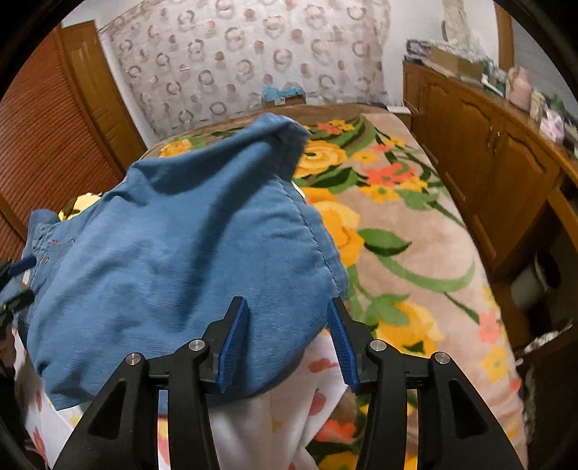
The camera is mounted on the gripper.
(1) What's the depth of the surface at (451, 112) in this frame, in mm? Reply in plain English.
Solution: The depth of the surface at (451, 112) is 943 mm.
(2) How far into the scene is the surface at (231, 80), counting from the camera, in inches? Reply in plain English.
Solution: The camera is separated from the surface at (231, 80) by 54.1 in.
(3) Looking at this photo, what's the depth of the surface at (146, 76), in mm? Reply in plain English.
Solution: The camera is separated from the surface at (146, 76) by 1220 mm.
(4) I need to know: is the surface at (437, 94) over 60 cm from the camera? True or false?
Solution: true
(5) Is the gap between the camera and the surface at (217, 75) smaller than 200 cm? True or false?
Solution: true
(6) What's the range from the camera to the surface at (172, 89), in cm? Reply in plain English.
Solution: Relative to the camera, the surface at (172, 89) sits at a depth of 137.4 cm.
